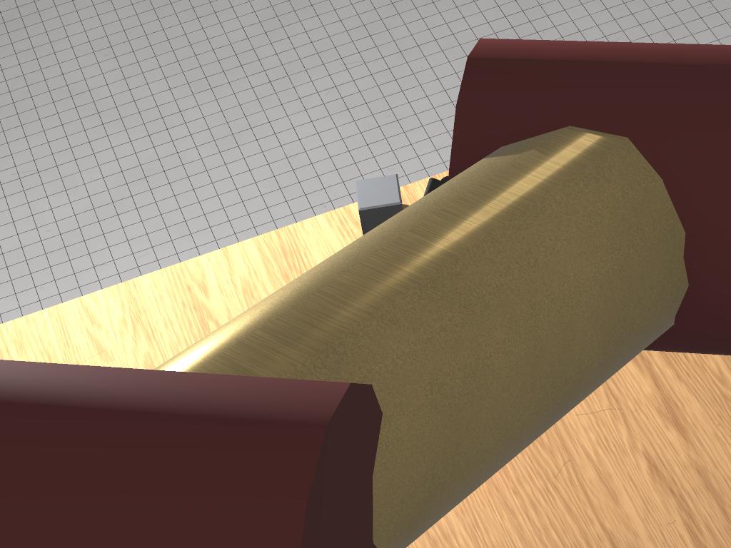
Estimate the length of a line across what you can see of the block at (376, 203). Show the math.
True span: about 2.5 cm
Opposite edges: (358, 207), (401, 200)
Span in the image = sqrt((401 - 358)^2 + (207 - 200)^2) = 44 px
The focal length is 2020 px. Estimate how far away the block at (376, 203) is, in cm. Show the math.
Distance from the camera = focal length * true span / span in the image = 2020 * 2.5 / 44 = 114.8 cm
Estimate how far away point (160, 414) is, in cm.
48.1
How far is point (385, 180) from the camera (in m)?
1.182
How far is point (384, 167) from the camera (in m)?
2.171
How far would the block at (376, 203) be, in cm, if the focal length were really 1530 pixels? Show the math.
Distance from the camera = focal length * true span / span in the image = 1530 * 2.5 / 44 = 86.9 cm
